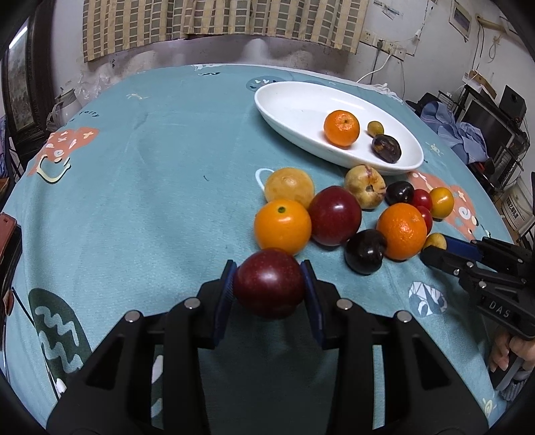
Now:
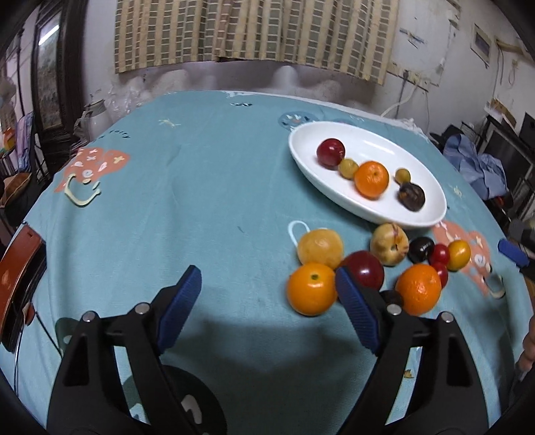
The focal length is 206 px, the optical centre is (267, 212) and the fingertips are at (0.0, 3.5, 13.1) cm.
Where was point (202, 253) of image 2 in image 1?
[168, 205]
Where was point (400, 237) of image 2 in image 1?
[374, 177]
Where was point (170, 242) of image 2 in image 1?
[135, 197]
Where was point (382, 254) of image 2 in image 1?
[357, 195]
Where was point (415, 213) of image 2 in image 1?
[391, 163]
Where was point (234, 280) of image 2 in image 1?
[200, 228]
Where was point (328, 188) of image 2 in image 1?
[295, 133]
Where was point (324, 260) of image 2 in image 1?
[292, 196]
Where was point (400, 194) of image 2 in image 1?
[374, 147]
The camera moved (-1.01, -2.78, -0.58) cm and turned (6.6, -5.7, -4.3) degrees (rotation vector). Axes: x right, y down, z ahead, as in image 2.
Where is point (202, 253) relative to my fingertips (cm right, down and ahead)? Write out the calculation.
Match in image 1: (168, 205)
Lens distortion: too large to triangulate
Estimated depth ≈ 16.3 cm
Right of the camera ≈ -5.4 cm
Down from the camera ≈ 3.5 cm
From the fingertips = (right, down, depth) - fingertips = (-5.4, 3.5, 16.3) - (0.0, 3.5, 13.1) = (-5.4, 0.0, 3.2) cm
Between the fingers? no
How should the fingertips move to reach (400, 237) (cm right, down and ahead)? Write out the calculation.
Match in image 1: (374, 177)
Lens distortion: too large to triangulate
Estimated depth ≈ 16.0 cm
Right of the camera ≈ 12.2 cm
Down from the camera ≈ 2.3 cm
From the fingertips = (right, down, depth) - fingertips = (12.2, 2.3, 16.0) - (0.0, 3.5, 13.1) = (12.2, -1.2, 2.9) cm
Between the fingers? no
